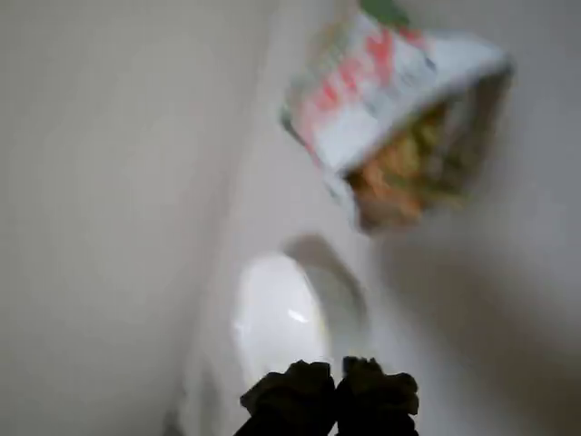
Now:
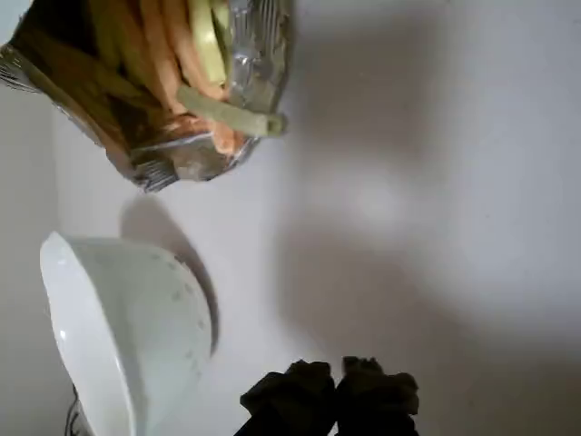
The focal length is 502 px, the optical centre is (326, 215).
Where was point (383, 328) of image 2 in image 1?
[551, 337]
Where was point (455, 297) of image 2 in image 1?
out of view
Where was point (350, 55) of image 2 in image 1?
[550, 136]
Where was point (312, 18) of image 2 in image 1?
[523, 104]
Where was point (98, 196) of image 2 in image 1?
[288, 224]
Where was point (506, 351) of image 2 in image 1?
out of view
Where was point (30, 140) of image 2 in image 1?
[202, 164]
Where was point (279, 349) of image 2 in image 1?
[460, 358]
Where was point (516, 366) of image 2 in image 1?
out of view
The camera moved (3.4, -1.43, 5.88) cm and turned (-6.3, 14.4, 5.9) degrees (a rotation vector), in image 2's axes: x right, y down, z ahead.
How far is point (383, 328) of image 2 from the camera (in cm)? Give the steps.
In image 1: (551, 337)
Lens distortion: too large to triangulate
Depth ≈ 16.8 cm
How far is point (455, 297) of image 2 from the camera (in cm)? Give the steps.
In image 1: out of view, so can't triangulate
Depth ≈ 14.4 cm
